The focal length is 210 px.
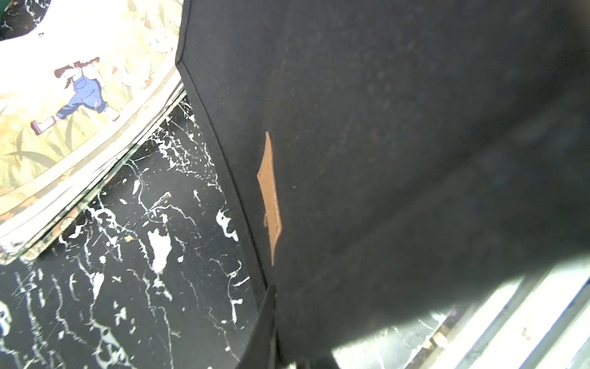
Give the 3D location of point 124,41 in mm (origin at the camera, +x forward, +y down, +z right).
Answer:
(252, -159, -201)

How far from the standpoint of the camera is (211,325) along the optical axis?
7.54 inches

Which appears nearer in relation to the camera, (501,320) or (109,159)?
(501,320)

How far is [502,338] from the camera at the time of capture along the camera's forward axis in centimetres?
16.2

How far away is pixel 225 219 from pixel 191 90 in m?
0.133

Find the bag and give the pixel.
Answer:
(383, 160)

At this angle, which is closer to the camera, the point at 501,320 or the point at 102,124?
the point at 501,320

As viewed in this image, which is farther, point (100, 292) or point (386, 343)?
point (100, 292)

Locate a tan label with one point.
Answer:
(269,197)

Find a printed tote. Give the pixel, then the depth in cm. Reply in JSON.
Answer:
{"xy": [63, 111], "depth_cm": 24.9}

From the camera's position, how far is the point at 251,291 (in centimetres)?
19.3

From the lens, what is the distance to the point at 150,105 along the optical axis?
0.230 meters

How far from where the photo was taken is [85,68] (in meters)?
0.258

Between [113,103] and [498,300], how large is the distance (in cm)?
42.3

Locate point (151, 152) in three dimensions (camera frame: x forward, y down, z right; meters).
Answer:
(0.239, -0.029, -0.159)

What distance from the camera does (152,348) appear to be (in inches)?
7.63

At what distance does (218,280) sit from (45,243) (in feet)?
0.668

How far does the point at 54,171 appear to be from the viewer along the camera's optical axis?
22.4 cm

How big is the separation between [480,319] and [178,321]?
0.863 feet

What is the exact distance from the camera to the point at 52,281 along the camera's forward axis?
0.221 meters
